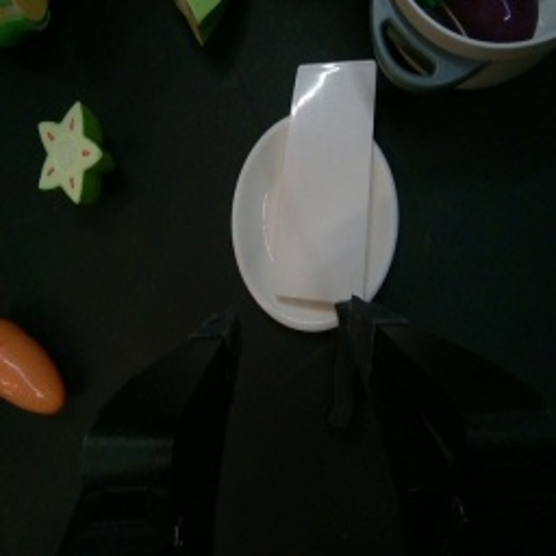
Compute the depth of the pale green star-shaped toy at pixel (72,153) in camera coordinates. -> 0.206 meters.
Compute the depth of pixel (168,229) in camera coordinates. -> 0.212 meters.
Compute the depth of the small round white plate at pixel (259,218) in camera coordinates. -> 0.195 meters.
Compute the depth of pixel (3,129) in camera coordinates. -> 0.242 meters.
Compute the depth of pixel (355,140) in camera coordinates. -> 0.184 meters.
